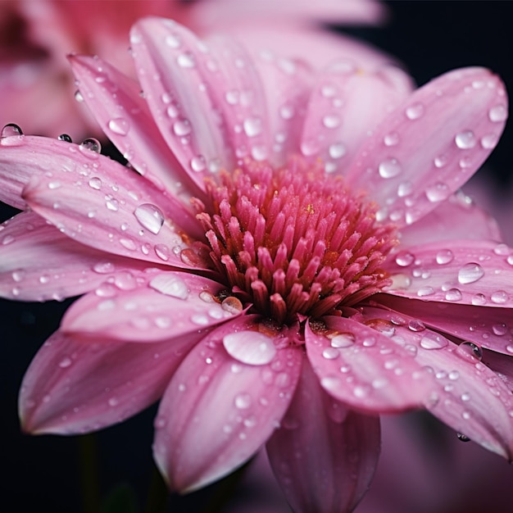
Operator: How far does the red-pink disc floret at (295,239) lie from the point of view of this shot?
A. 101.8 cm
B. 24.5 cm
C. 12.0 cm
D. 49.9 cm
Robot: C
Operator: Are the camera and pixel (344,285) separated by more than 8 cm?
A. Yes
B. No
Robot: A
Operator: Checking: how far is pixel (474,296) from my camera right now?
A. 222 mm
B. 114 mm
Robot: B
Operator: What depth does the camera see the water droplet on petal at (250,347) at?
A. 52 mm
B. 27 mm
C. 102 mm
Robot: C
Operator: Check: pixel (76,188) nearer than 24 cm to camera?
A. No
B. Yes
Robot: B
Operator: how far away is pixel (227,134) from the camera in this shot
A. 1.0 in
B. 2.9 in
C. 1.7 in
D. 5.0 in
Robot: D
